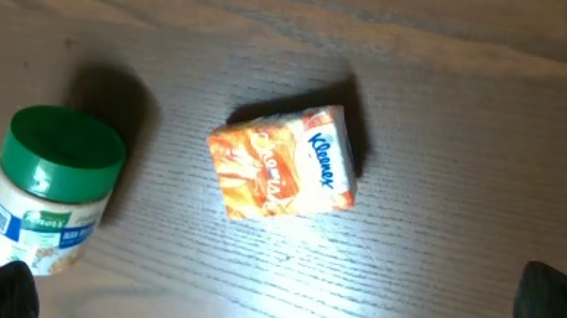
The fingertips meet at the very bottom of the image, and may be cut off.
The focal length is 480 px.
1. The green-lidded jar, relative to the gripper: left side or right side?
left
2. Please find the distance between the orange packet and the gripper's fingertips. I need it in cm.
about 15.3 centimeters
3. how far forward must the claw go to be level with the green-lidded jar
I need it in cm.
about 15.9 centimeters
